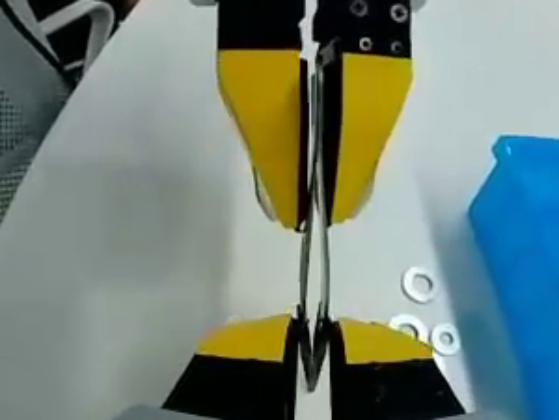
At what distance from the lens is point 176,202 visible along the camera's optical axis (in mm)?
195

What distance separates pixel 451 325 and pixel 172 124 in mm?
189

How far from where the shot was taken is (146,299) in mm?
161

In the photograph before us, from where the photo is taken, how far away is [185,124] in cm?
23.0

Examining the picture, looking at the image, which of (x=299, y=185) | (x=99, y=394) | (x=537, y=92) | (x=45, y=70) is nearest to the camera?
(x=299, y=185)

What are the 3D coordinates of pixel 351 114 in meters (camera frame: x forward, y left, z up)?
(0.096, -0.018, 0.024)

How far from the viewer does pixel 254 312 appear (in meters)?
0.17

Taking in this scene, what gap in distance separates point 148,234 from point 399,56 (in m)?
0.14

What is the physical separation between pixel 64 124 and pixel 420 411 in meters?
0.24

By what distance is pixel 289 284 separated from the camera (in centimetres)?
17.5

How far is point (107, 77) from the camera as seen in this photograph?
249mm

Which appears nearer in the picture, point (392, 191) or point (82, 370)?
point (82, 370)

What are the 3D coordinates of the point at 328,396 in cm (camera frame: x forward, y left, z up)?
(14.6, -1.8, -7.6)

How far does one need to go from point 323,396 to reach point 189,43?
0.26m

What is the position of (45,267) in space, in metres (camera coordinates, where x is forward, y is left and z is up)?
(0.161, 0.109, -0.031)

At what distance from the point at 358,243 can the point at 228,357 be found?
118mm

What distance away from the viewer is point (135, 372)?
14.1 cm

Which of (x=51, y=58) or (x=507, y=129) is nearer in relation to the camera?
(x=51, y=58)

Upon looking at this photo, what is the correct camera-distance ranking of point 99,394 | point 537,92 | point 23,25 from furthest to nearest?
point 537,92 > point 23,25 > point 99,394

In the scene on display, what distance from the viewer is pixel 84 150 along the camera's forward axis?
206 mm

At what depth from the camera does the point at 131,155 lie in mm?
209

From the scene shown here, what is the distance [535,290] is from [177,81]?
247 millimetres

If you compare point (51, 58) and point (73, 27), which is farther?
point (73, 27)
